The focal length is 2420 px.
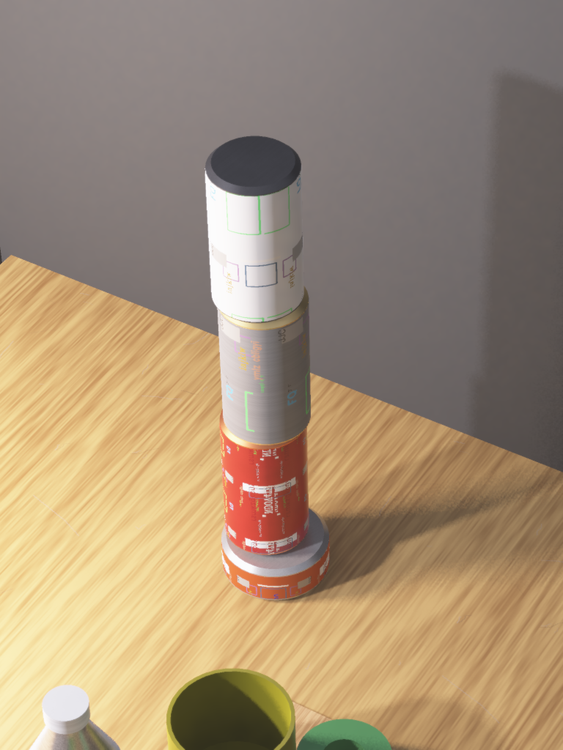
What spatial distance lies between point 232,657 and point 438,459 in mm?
273

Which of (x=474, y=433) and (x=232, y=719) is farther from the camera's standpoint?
(x=474, y=433)

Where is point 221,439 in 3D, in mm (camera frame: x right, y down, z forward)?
(-45, 49, 1830)

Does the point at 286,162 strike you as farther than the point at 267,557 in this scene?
No

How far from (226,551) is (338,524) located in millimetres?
111

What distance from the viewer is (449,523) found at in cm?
195.6

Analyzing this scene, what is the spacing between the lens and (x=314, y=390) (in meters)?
2.078

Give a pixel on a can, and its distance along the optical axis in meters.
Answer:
(265, 492), 1.835 meters

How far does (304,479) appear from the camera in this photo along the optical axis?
1854 mm

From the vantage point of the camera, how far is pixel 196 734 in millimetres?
1763

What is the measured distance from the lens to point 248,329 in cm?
172.1

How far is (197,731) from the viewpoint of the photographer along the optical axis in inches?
69.38

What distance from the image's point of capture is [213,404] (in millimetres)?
2067

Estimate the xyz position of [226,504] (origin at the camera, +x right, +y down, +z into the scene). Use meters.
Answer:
(-0.042, 0.100, 1.870)

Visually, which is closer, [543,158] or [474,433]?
[543,158]

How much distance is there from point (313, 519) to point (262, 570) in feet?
0.218

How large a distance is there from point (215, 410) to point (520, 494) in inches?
10.76

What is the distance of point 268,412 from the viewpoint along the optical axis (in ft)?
5.819
